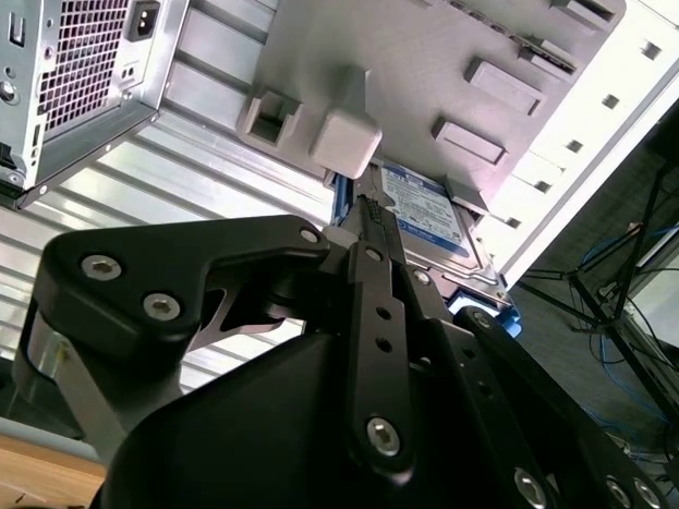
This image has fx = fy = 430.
camera to the fixture near column 427, row 58 distance pls
(in cm) Digits only. 31.2
camera to the point at column 387, row 342 distance pls
(in cm) Digits only. 8.6
camera to the point at column 649, row 491 distance pls
(in cm) Digits only. 8.0
camera to the point at column 625, row 164 distance pls
(in cm) Digits only. 118.5
camera to the point at column 208, row 157 distance pls
(in cm) Digits only. 36.6
camera to the point at column 608, row 273 distance pls
(in cm) Digits only. 133.8
Give the depth of the point at column 136, row 183 relative to the camera. (in cm) Digits only. 38.1
